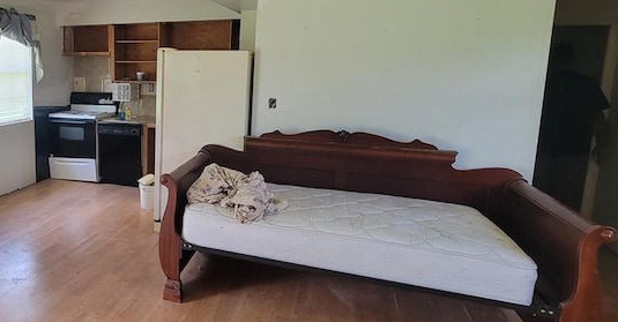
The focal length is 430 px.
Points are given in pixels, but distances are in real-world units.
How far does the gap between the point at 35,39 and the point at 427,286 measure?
190 inches

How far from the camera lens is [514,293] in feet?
6.88

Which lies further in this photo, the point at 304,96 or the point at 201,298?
the point at 304,96

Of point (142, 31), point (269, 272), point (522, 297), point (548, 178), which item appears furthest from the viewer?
point (142, 31)

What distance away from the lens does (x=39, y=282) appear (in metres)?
2.67

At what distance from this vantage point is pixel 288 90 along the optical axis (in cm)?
332

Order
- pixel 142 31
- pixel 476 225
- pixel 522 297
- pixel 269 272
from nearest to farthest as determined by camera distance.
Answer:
pixel 522 297 → pixel 476 225 → pixel 269 272 → pixel 142 31

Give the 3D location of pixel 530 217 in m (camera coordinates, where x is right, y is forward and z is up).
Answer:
(1.23, 2.43, -0.31)

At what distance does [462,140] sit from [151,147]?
3.43 metres

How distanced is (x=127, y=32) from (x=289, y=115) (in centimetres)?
297

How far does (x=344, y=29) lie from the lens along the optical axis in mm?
3167

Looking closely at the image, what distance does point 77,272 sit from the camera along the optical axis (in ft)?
9.28

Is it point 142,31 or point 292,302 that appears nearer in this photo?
point 292,302

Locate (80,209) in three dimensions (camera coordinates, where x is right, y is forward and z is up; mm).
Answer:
(-2203, 4134, -468)

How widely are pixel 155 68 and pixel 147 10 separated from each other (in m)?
0.65

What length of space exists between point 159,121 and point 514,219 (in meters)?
2.69

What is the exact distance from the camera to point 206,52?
3.36 metres

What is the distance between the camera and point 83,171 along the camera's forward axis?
5100mm

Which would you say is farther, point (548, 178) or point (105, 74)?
point (105, 74)

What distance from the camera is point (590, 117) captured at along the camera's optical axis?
4.03 metres

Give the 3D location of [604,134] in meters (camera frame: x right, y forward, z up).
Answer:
(2.68, 3.99, 0.24)

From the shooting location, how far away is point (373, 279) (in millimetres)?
2306

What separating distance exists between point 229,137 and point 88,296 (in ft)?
4.84
